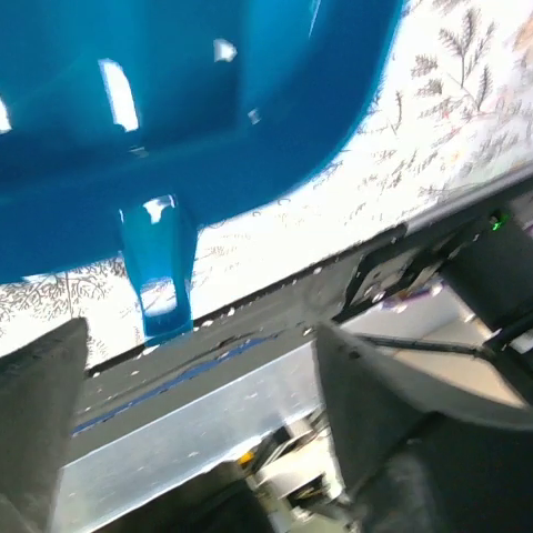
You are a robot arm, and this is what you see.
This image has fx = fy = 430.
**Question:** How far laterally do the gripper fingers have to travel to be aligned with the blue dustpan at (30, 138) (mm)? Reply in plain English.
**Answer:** Roughly 38 millimetres left for the blue dustpan at (30, 138).

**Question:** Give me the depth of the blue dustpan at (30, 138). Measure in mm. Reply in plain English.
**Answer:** Depth: 99 millimetres.

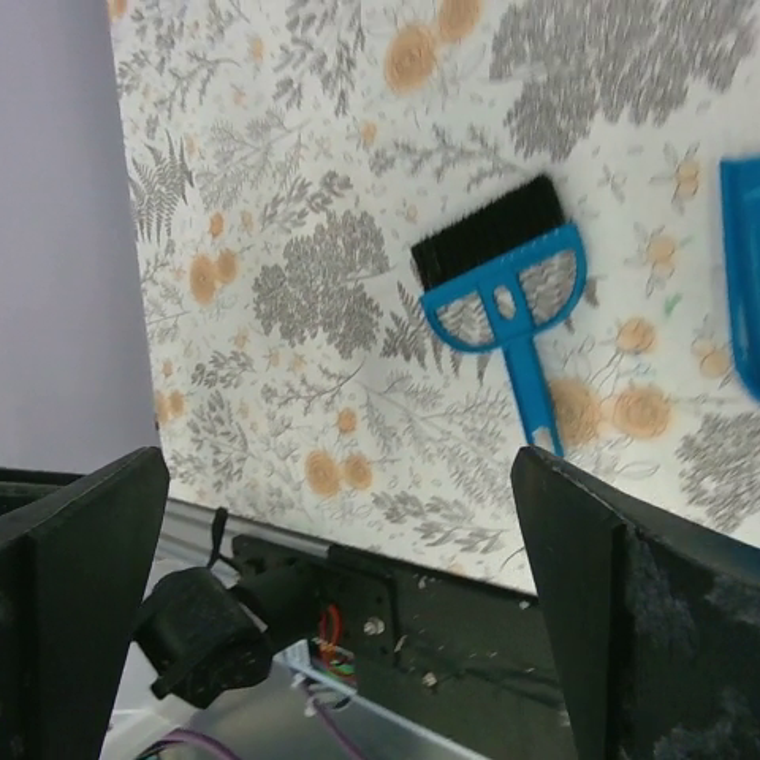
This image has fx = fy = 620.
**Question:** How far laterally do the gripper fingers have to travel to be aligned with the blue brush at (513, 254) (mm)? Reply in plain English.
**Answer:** Roughly 100 millimetres right for the blue brush at (513, 254).

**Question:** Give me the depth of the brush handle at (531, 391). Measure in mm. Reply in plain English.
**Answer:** Depth: 352 millimetres.

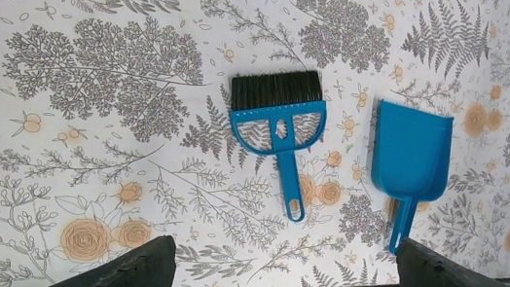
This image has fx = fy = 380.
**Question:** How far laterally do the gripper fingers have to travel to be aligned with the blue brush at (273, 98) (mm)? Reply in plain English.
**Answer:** Roughly 15 millimetres left for the blue brush at (273, 98).

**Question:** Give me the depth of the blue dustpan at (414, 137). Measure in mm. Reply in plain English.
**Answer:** Depth: 481 millimetres.

